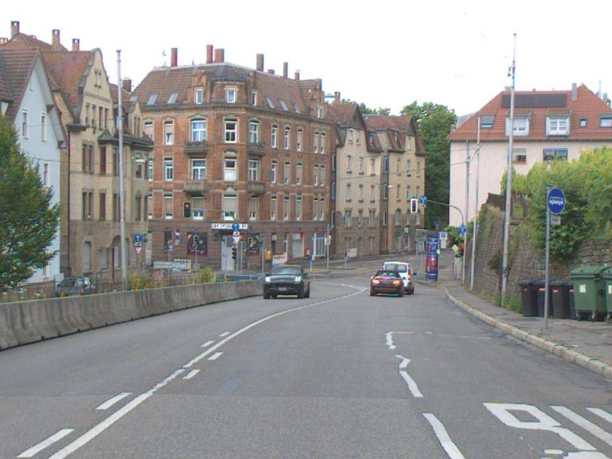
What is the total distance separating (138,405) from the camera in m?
12.3

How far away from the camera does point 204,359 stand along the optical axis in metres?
18.0

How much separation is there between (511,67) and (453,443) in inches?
1389

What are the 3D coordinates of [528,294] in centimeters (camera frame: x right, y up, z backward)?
(669, -186, -3416)

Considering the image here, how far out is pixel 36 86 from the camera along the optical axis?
240ft

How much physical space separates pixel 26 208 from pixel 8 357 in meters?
16.9

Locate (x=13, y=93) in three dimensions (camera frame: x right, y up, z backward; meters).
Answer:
(-17.64, 7.86, -69.89)

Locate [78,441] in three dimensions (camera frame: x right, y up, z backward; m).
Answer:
(-1.92, -1.71, -9.64)

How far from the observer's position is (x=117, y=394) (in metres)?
13.4

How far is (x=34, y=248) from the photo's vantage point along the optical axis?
36.9m

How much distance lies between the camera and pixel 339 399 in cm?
1269

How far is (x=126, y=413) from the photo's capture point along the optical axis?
11.5 m

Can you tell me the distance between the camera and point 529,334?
1012 inches

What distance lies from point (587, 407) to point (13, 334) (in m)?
13.1

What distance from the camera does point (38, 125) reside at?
73304mm
